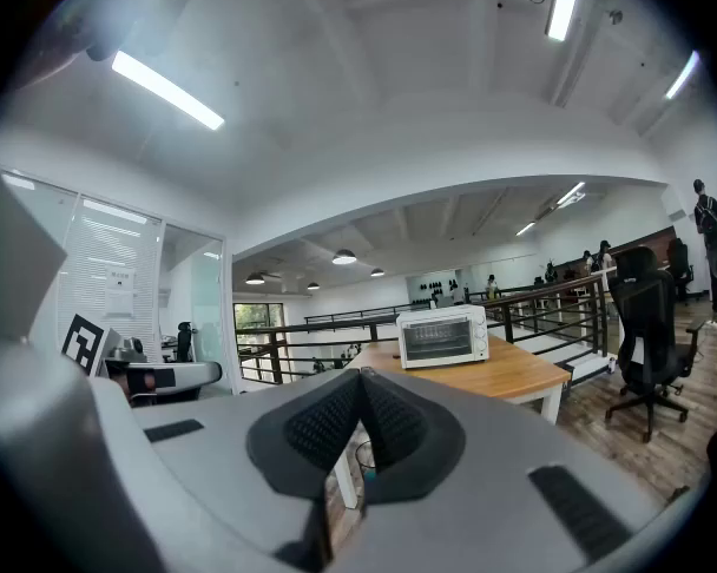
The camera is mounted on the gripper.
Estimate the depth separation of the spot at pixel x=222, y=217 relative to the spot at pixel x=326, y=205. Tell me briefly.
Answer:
0.31 metres, approximately.
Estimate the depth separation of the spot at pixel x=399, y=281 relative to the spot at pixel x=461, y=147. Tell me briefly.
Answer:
4.81 metres, approximately.
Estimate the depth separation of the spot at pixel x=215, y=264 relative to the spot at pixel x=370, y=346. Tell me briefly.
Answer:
0.78 metres, approximately.
